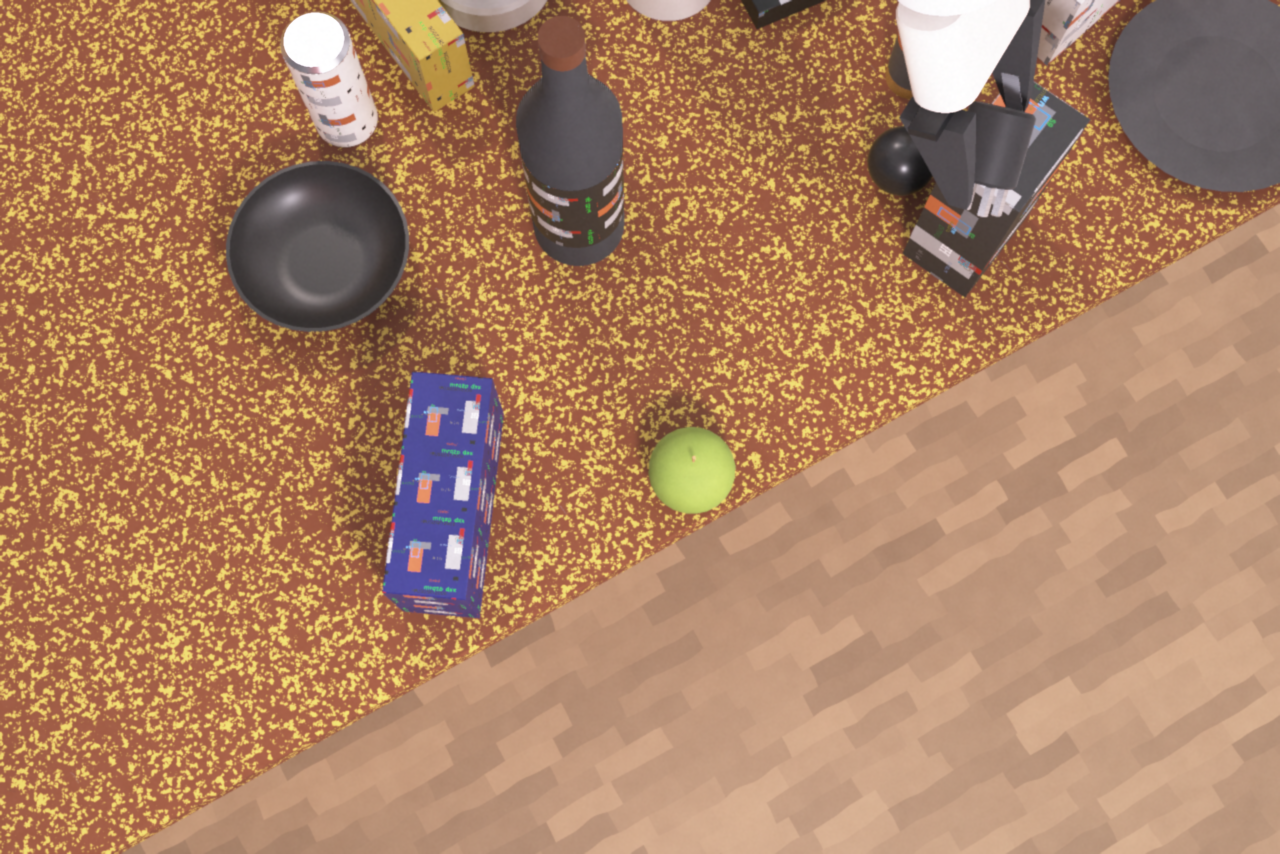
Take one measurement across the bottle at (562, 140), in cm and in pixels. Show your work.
Real size ≈ 7.3 cm
Edges: (519, 142), (622, 139)
Size in the image = sqrt((622 - 519)^2 + (142 - 139)^2) = 103 px
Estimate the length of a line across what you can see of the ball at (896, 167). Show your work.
Real size ≈ 5.3 cm
Edges: (879, 136), (911, 193)
Size in the image = sqrt((911 - 879)^2 + (193 - 136)^2) = 65 px
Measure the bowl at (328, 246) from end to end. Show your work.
Real size ≈ 14.6 cm
Edges: (226, 246), (408, 246)
Size in the image = 408 - 226 = 182 px
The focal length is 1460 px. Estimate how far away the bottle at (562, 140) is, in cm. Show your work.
Depth = focal length * real size / size in the image = 1460 * 7.3 / 103 = 103.5 cm
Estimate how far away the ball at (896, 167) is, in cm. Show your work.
Depth = focal length * real size / size in the image = 1460 * 5.3 / 65 = 119.0 cm
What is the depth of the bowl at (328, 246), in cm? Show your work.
Depth = focal length * real size / size in the image = 1460 * 14.6 / 182 = 117.1 cm
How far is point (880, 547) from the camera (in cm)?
186.0
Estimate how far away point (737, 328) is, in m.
1.191
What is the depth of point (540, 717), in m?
1.804
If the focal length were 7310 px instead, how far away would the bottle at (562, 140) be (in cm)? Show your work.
Depth = focal length * real size / size in the image = 7310 * 7.3 / 103 = 518.1 cm
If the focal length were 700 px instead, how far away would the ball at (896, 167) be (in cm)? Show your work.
Depth = focal length * real size / size in the image = 700 * 5.3 / 65 = 57.1 cm
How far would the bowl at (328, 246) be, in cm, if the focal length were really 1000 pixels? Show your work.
Depth = focal length * real size / size in the image = 1000 * 14.6 / 182 = 80.2 cm
